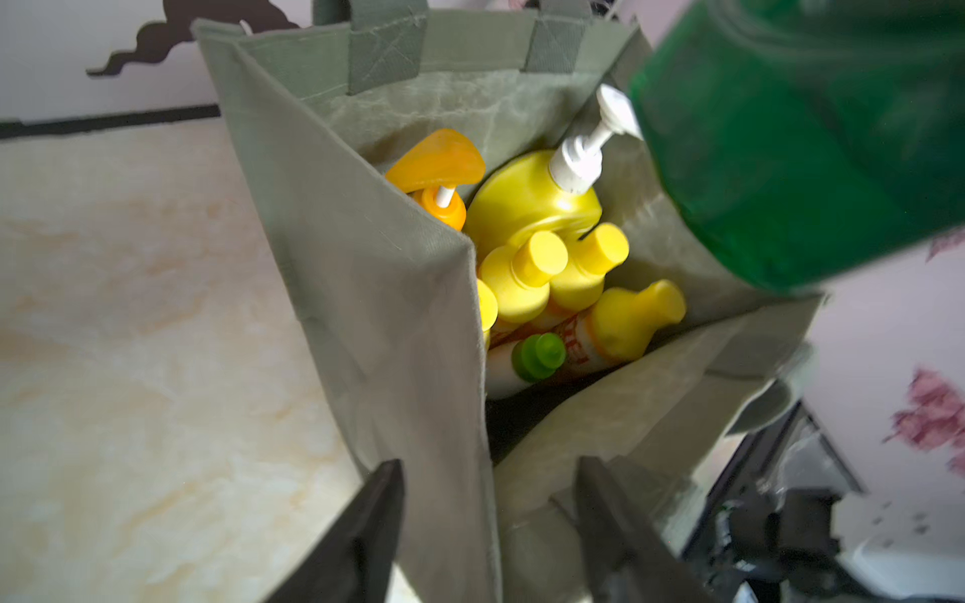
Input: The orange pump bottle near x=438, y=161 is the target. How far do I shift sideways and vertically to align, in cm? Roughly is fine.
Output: Left: 2 cm and up: 7 cm
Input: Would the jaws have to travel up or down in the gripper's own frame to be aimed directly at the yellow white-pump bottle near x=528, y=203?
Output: Up
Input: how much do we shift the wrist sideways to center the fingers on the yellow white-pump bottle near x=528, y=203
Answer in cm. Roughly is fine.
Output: Right: 3 cm
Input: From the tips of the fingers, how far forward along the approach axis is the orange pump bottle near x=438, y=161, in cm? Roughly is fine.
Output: 11 cm
